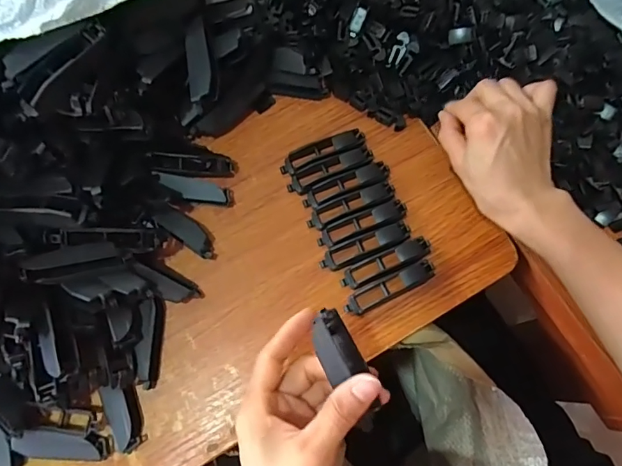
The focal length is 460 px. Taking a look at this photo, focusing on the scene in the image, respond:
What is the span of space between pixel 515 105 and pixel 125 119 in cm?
28.4

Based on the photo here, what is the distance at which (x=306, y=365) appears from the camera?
0.954 ft

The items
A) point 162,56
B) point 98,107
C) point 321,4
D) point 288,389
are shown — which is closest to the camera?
point 288,389

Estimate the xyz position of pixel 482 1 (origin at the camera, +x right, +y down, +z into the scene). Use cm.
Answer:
(14.9, -20.1, 40.7)

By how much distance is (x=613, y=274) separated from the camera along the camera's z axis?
31.1 centimetres

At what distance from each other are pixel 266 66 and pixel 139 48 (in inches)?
4.45

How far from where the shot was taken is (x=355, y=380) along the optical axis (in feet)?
0.820

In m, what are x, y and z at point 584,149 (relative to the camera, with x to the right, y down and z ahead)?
(0.237, -0.072, 0.401)

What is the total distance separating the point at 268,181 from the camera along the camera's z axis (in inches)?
16.12

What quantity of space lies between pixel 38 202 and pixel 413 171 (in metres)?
0.293

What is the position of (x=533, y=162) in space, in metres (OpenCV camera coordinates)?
(0.165, -0.052, 0.342)

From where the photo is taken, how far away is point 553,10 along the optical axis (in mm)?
403

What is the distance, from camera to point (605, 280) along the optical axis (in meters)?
0.312

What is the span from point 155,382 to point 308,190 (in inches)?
7.77

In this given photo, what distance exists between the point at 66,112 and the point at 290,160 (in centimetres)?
17.3

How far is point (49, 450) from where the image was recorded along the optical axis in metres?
0.329

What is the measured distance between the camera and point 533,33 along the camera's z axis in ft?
1.326

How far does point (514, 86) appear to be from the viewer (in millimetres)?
367

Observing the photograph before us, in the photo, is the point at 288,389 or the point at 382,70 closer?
the point at 288,389

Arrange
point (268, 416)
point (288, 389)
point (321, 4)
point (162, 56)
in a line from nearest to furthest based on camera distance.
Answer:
point (268, 416)
point (288, 389)
point (162, 56)
point (321, 4)

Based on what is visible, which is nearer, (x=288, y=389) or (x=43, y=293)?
(x=288, y=389)

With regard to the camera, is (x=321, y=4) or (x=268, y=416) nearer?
(x=268, y=416)

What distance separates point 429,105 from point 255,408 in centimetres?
29.2
